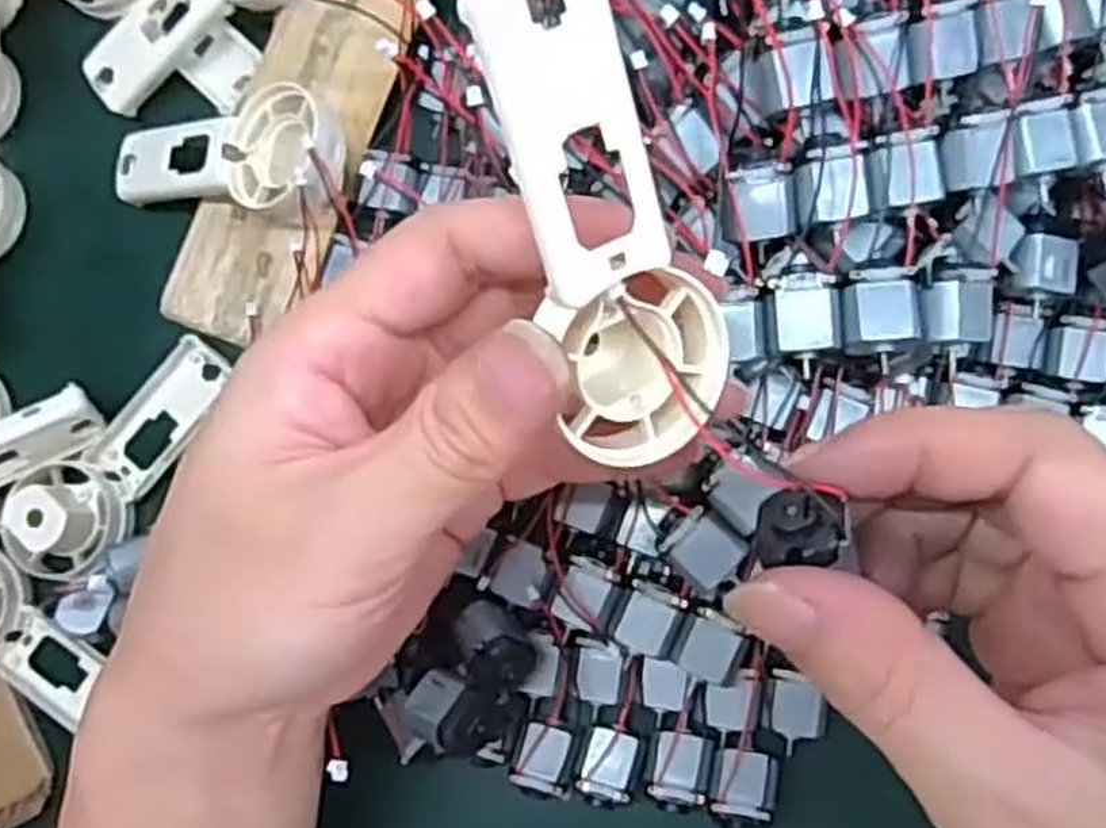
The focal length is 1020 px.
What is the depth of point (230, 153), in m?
0.324
